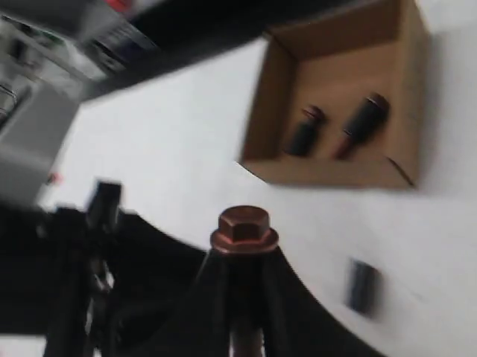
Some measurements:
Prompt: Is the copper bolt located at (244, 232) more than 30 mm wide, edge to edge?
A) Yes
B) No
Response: B)

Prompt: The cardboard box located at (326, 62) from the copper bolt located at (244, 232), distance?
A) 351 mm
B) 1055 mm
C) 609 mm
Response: A)

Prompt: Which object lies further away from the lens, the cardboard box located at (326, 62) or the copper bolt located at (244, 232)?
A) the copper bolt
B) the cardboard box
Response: B)

